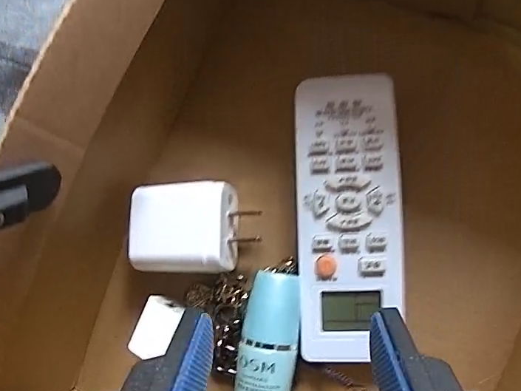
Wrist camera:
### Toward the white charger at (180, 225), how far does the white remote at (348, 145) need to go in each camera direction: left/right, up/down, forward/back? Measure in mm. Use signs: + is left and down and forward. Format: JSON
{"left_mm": 77, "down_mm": 36, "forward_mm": 7}

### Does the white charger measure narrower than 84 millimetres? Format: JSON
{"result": true}

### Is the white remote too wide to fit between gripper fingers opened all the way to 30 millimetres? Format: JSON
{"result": true}

